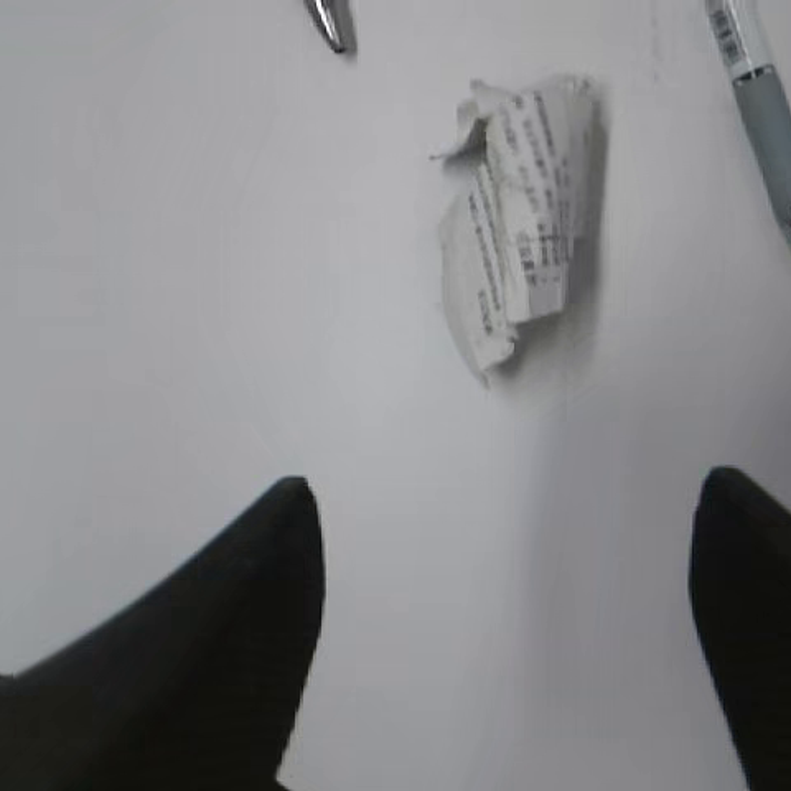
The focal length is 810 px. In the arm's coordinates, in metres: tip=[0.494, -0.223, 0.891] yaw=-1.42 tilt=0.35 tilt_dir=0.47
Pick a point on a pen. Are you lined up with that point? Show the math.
Pen: at (753, 102)
Where the gripper would land: (545, 418)
Gap right in the image: about 0.053 m
Gap up in the image: about 0.084 m
Image right, in the arm's axes = (cos(yaw), sin(yaw)) = (cos(-1.42), sin(-1.42)) = (0.150, -0.989)
Image up, in the arm's axes = (-sin(yaw), cos(yaw)) = (0.989, 0.150)
Move = gap right * image right + gap up * image up = 0.053 * (0.150, -0.989) + 0.084 * (0.989, 0.150) = (0.091, -0.040) m
Goal = tip + move = (0.494, -0.223) + (0.091, -0.040) = (0.585, -0.263) m
Length of the move = sqrt(0.091^2 + (-0.040)^2) = 0.099 m
Lined up (within 0.02 m)? 0.099 >= 0.02, so no
